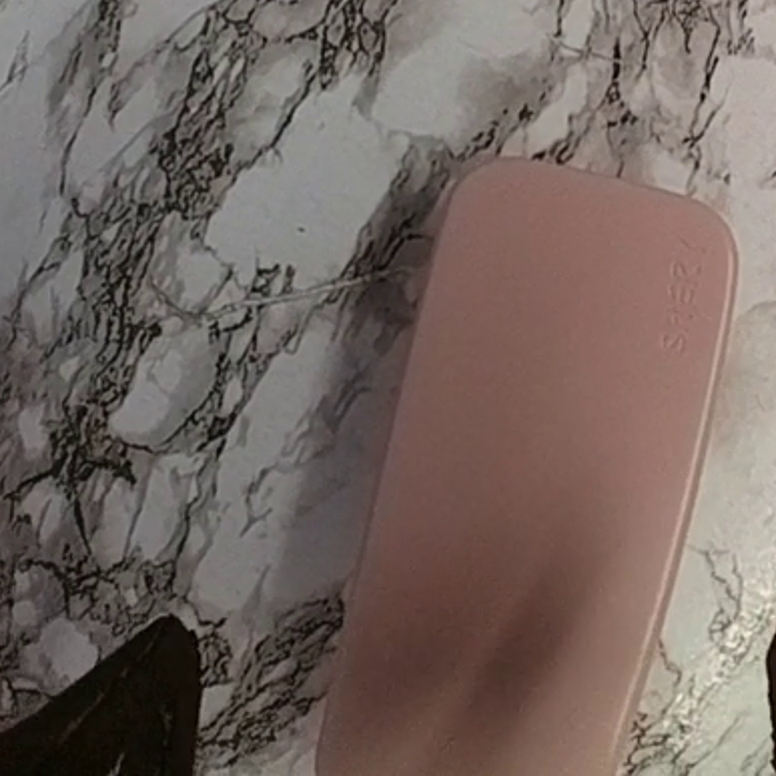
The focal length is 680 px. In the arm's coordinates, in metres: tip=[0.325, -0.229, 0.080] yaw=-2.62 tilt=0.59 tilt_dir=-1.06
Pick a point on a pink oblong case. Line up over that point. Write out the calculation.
Pink oblong case: pixel (546, 450)
Where the gripper would land: (481, 592)
Gap right in the picture ≈ 0.014 m
Gap up in the picture ≈ 0.031 m
Picture right, in the arm's axes = (cos(yaw), sin(yaw)) = (cos(-2.62), sin(-2.62)) = (-0.867, -0.498)
Picture up, in the arm's axes = (-sin(yaw), cos(yaw)) = (0.498, -0.867)
Move = gap right * picture right + gap up * picture up = 0.014 * (-0.867, -0.498) + 0.031 * (0.498, -0.867) = (0.003, -0.034) m
New position = tip + move = (0.325, -0.229) + (0.003, -0.034) = (0.328, -0.263) m
Distance to move = sqrt(0.003^2 + (-0.034)^2) = 0.034 m
Already lined up (within 0.02 m)? 0.034 >= 0.02, so no
